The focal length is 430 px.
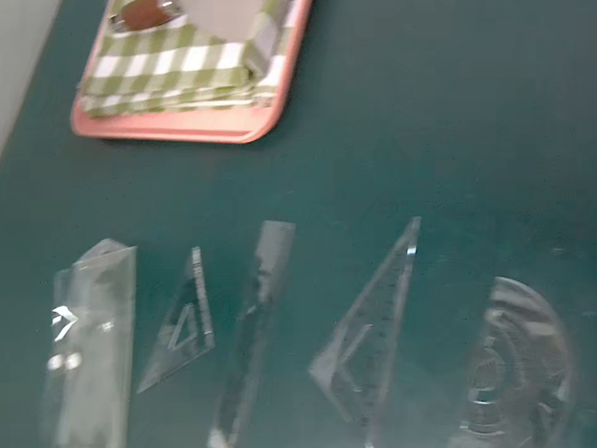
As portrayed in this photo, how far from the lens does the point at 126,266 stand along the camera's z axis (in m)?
0.469

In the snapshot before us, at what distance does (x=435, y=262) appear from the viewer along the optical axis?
0.259 m

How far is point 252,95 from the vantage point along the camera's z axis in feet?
1.322

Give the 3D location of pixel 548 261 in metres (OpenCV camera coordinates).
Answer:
(0.140, 0.019, 0.213)

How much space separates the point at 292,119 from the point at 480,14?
170mm

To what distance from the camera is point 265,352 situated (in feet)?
1.082

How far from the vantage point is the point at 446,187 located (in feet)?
0.880

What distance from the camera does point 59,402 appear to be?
47.5 cm

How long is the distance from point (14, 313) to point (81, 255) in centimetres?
11.7

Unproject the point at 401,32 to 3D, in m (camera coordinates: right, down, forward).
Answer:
(0.081, -0.139, 0.330)

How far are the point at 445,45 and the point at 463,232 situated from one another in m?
0.135

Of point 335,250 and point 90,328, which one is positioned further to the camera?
point 90,328

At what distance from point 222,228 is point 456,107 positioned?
0.720 ft

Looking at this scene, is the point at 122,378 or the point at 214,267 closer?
the point at 214,267

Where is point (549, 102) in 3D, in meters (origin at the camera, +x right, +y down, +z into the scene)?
(0.154, -0.072, 0.237)

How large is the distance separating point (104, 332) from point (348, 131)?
0.294 metres

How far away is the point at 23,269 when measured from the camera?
0.592m

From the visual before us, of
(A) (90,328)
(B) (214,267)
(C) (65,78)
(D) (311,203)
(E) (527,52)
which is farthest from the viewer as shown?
(C) (65,78)

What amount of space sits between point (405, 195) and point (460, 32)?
119 millimetres

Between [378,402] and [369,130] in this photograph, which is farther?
[369,130]

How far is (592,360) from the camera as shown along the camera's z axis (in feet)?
0.607

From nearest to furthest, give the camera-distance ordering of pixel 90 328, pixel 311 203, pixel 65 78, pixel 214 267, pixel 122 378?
pixel 311 203 → pixel 214 267 → pixel 122 378 → pixel 90 328 → pixel 65 78

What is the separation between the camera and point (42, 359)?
51.4 cm
